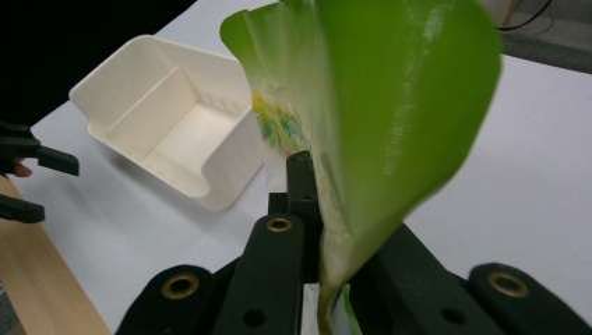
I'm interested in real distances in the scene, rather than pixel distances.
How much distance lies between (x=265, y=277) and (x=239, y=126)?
0.229 metres

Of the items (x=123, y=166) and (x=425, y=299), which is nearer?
(x=425, y=299)

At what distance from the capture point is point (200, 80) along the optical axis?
1.294 ft

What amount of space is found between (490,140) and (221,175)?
272 millimetres

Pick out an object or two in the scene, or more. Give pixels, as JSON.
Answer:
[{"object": "green pouch", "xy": [377, 119]}]

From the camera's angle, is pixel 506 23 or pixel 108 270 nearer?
pixel 108 270

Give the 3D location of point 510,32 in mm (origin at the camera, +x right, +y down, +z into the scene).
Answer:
(944, -591, 1322)

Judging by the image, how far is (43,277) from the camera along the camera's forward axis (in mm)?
355

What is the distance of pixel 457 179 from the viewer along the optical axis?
29.3 cm

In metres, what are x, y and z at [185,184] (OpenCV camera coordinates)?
(-0.132, 0.021, 0.364)

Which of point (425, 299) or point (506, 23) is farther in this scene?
point (506, 23)

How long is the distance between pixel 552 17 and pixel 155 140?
169.0 cm

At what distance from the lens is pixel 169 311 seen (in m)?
0.051

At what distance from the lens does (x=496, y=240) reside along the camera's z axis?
0.836ft

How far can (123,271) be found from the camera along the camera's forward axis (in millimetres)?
319

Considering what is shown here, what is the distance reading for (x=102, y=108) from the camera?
15.32 inches

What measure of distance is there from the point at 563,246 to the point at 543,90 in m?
0.178

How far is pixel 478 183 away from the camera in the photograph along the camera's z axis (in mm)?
286
